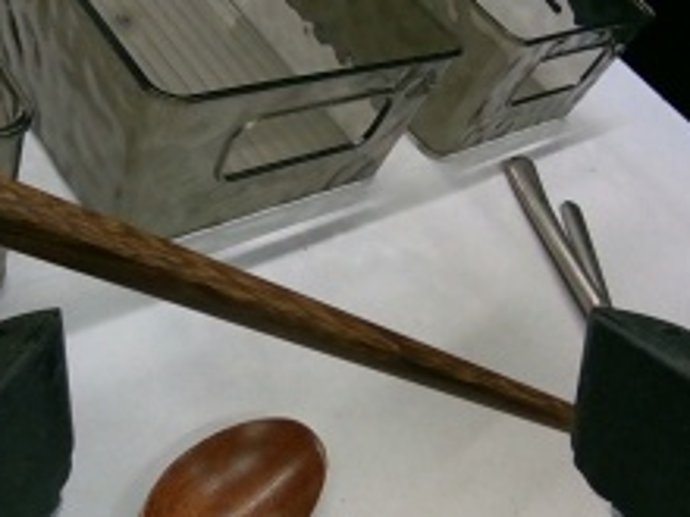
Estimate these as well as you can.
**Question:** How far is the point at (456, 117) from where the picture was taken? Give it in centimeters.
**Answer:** I'd say 36.1 cm.

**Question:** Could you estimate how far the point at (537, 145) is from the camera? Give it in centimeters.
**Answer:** It's 43.6 cm away.

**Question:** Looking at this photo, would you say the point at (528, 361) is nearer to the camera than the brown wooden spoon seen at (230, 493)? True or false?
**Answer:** False

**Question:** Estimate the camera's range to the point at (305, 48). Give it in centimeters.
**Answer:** The camera is 35.8 cm from the point at (305, 48).

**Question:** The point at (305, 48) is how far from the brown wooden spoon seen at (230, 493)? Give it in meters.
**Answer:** ~0.241 m

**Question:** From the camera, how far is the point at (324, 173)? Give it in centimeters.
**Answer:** About 30.6 cm.

